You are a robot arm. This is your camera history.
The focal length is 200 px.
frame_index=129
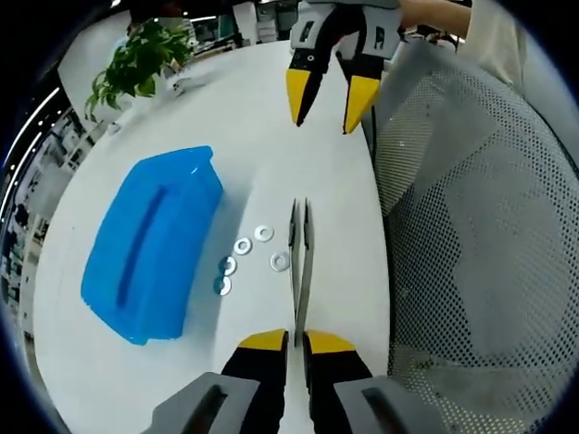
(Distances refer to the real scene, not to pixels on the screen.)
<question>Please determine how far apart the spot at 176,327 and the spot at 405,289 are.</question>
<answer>Measured in 3D, the distance from the spot at 176,327 to the spot at 405,289 is 21.0 centimeters.</answer>
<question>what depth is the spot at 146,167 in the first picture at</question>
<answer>The camera sees the spot at 146,167 in the first picture at a depth of 18.2 centimeters.</answer>
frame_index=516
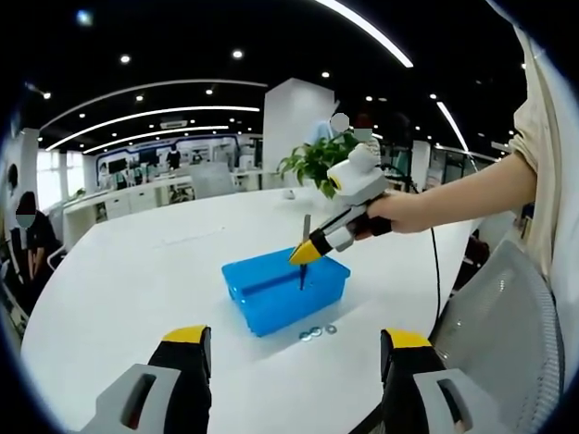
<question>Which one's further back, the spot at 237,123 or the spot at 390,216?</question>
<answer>In terms of distance to the camera, between the spot at 237,123 and the spot at 390,216 the larger belongs to the spot at 237,123.</answer>
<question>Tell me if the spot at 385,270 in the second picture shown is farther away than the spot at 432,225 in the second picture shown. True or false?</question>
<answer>True</answer>
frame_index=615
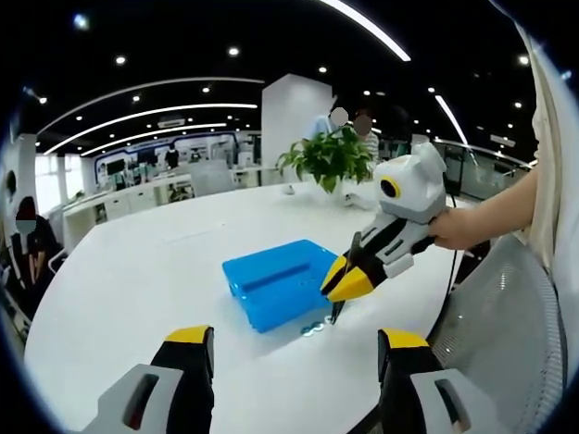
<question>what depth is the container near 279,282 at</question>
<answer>The container near 279,282 appears at a camera distance of 32.0 centimeters.</answer>
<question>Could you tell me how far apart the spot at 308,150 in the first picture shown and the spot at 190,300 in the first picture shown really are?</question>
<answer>The distance separating the spot at 308,150 in the first picture shown and the spot at 190,300 in the first picture shown is roughly 19.8 centimeters.</answer>
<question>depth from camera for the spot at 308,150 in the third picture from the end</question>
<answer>Measured from the camera, the spot at 308,150 in the third picture from the end is 21.9 centimeters away.</answer>
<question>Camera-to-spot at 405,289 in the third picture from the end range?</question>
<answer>In camera coordinates, the spot at 405,289 in the third picture from the end has a depth of 15.9 centimeters.</answer>
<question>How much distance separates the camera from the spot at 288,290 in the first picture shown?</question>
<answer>The distance from the camera to the spot at 288,290 in the first picture shown is 13.8 centimeters.</answer>
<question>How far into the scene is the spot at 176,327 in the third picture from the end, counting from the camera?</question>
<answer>Looking through the camera, the spot at 176,327 in the third picture from the end is about 12.0 centimeters away.</answer>
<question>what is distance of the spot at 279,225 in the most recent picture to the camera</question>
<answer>The camera is separated from the spot at 279,225 in the most recent picture by 59.4 centimeters.</answer>
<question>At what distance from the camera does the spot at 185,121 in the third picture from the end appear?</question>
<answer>Seen from the camera, the spot at 185,121 in the third picture from the end lies at a depth of 32.9 centimeters.</answer>
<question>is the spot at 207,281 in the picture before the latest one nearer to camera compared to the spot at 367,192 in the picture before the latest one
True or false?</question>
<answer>False</answer>
